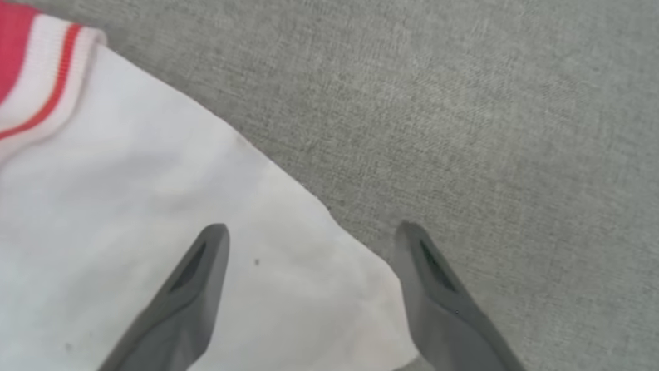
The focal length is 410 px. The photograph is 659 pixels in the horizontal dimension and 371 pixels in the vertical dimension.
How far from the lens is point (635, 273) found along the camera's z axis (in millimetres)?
162

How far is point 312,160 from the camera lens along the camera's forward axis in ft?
0.43

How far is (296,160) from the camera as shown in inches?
5.08

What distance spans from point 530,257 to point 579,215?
0.085ft

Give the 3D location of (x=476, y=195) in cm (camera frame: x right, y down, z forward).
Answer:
(5.0, 0.3, 14.5)

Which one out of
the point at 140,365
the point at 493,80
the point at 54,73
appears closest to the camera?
the point at 140,365

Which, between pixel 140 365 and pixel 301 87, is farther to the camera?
pixel 301 87

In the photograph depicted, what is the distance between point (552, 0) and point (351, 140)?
0.10 metres

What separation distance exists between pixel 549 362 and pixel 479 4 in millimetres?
130

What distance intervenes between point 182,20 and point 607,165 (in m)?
0.16

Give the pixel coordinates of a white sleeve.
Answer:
[145, 240]

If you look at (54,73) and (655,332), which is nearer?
(54,73)

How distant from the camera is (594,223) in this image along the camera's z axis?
0.16 metres

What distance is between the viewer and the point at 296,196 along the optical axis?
12.5 cm

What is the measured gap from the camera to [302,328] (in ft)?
0.41

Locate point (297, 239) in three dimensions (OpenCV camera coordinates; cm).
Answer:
(-1.0, 1.6, 12.4)

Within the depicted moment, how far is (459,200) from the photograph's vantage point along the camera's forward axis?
0.469ft

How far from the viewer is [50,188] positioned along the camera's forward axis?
0.10 meters
